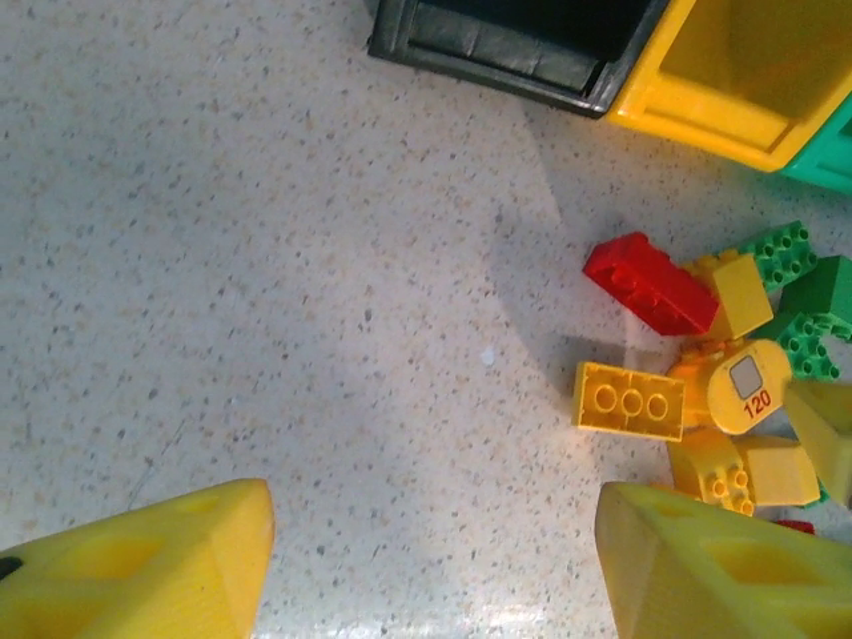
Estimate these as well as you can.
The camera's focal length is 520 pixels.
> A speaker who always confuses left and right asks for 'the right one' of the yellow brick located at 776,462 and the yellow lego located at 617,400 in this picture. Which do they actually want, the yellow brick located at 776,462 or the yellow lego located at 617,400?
the yellow lego
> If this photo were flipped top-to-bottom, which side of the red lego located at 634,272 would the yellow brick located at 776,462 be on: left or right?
right
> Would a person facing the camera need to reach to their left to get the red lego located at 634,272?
yes
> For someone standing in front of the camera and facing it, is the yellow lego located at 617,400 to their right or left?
left
